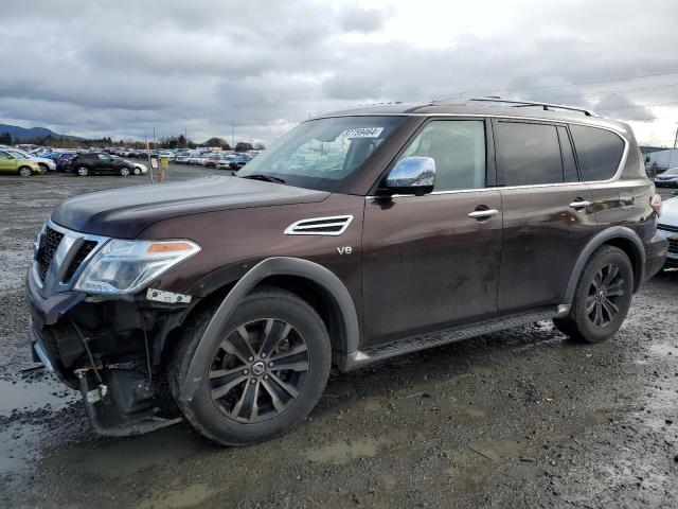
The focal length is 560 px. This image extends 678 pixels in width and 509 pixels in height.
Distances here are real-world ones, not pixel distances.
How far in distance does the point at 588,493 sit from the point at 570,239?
2.16m

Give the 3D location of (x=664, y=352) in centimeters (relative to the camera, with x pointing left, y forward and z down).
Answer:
(-283, 486, 85)

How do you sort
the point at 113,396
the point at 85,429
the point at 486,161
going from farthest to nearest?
the point at 486,161 → the point at 85,429 → the point at 113,396

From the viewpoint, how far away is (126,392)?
2.81 meters

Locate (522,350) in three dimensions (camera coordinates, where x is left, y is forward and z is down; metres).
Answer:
(-1.59, 4.84, 0.83)

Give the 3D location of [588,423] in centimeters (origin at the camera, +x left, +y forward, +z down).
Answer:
(-157, 352, 107)

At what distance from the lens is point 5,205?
1680 cm

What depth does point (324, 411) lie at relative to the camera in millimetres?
3623

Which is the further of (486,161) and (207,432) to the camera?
(486,161)

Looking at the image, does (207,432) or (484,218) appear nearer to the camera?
(207,432)

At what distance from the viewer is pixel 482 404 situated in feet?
12.3

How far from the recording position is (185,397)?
9.27 feet

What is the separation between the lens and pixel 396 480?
287cm

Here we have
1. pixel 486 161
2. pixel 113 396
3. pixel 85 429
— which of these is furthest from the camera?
pixel 486 161

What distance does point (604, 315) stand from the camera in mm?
4961

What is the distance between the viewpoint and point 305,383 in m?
3.25

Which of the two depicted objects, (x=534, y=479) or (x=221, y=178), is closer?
(x=534, y=479)

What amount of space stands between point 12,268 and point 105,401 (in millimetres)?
5900

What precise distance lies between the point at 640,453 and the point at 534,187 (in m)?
1.96

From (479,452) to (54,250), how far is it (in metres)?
2.63

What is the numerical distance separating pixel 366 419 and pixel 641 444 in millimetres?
1631

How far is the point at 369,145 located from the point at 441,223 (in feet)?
2.28

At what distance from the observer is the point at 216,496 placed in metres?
2.72
